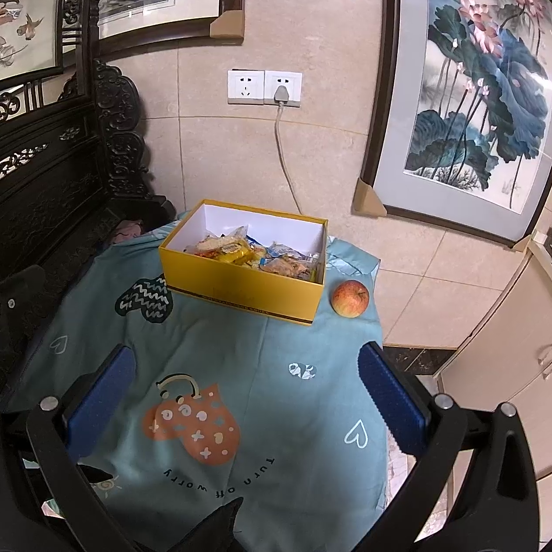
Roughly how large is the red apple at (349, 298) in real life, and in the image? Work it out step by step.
Real span ≈ 8.0 cm
Opposite edges: (337, 314), (362, 284)
Span in pixels = √((362 − 337)² + (314 − 284)²) = 39 px
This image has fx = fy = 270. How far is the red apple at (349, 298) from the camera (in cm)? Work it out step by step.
Depth = focal length × real span ÷ span in pixels = 270 × 8.0 ÷ 39 = 55.4 cm
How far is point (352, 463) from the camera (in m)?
0.316
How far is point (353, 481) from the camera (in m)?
0.291
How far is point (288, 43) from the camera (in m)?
0.437
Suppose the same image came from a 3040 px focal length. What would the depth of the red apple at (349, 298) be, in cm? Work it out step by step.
Depth = focal length × real span ÷ span in pixels = 3040 × 8.0 ÷ 39 = 623.6 cm
